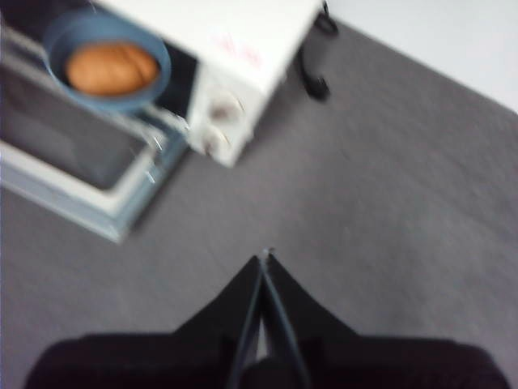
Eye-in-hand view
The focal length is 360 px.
For the potato, the width is 0.054 m.
In the real world, the longest dimension of the potato is about 0.092 m.
The direct distance between the oven at column 235, row 48 and the potato at column 111, row 69 works out to 0.129 m.
